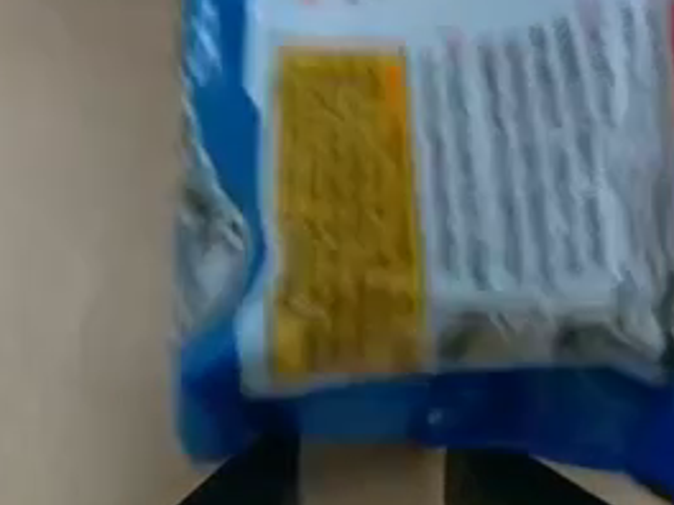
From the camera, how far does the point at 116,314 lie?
11.1cm

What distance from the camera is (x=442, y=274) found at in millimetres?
78

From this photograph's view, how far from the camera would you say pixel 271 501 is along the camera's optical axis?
79 mm

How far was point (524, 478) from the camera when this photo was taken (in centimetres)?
8.6

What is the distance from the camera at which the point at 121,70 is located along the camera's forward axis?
0.391 feet

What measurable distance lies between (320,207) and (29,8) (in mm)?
66

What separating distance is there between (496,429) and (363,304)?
23 millimetres

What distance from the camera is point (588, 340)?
3.05 inches

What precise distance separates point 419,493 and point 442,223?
5.0 cm

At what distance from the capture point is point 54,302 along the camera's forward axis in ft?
0.362

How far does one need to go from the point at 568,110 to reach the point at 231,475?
0.049 meters

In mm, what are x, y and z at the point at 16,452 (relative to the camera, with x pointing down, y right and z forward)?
(27, -42, 105)

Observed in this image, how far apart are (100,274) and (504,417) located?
5.8 cm

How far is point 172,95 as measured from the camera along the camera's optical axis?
119mm

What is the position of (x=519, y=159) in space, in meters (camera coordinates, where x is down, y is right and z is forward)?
(-0.009, 0.017, 0.079)

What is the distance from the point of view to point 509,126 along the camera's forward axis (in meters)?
0.080

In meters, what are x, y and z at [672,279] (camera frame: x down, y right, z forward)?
(0.003, 0.030, 0.076)
